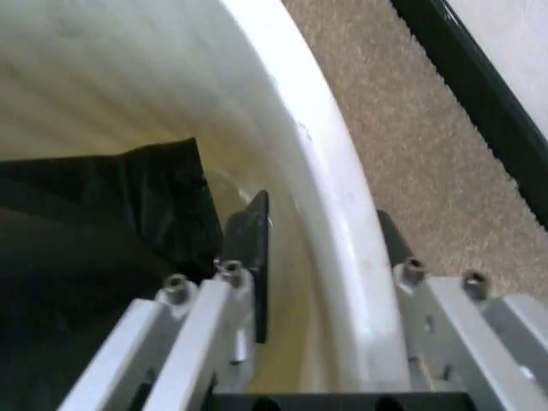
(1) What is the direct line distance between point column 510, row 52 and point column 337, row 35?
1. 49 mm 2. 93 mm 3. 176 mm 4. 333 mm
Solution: 3
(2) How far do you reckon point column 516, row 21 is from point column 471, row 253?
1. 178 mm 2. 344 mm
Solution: 1
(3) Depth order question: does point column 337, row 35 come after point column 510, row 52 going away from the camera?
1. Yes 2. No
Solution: 1
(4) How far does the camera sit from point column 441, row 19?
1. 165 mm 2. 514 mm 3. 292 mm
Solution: 3
